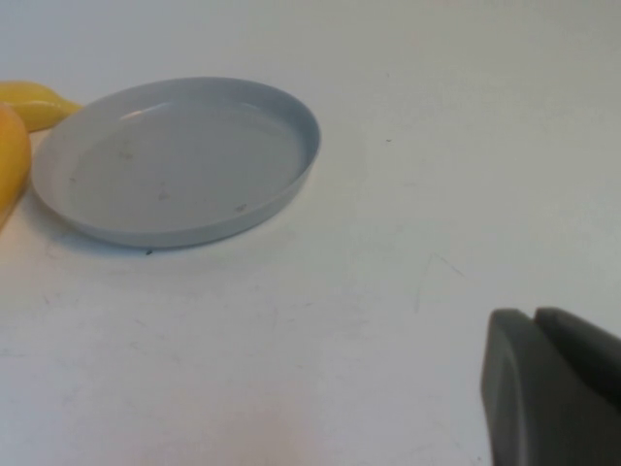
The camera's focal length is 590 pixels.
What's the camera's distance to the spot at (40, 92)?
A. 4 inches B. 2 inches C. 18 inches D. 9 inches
C
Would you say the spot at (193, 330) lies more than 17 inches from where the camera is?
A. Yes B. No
B
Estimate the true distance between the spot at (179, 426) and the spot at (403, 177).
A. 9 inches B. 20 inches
A
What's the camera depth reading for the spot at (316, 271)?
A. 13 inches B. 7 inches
A
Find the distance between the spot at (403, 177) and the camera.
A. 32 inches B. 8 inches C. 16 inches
C
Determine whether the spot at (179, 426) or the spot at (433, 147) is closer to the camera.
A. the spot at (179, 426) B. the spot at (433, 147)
A
